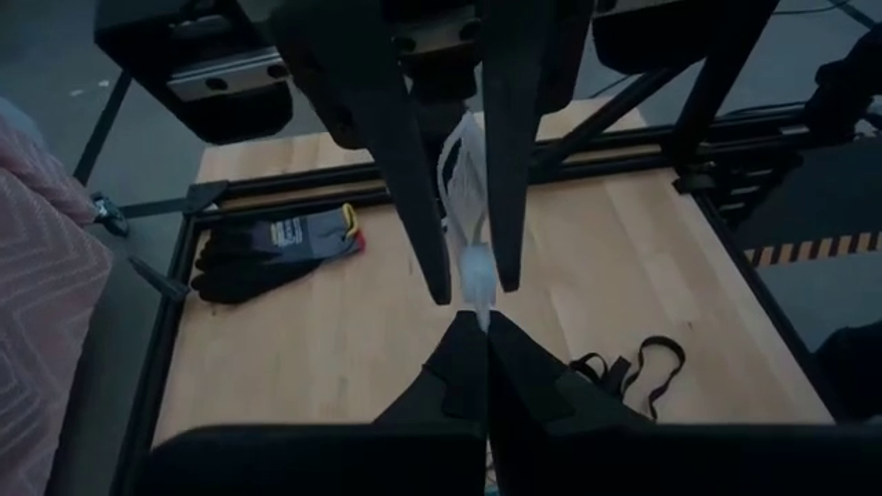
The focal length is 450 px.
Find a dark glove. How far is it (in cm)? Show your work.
Pixel: (258, 255)
Opposite edges: (202, 270), (363, 240)
Size in pixels = √((363 − 202)² + (270 − 240)²) = 164 px
Actual size ≈ 21.7 cm
Depth = focal length × actual size / size in pixels = 450 × 21.7 / 164 = 59.5 cm
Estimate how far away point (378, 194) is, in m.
0.654
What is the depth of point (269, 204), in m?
0.653
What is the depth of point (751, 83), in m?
2.014
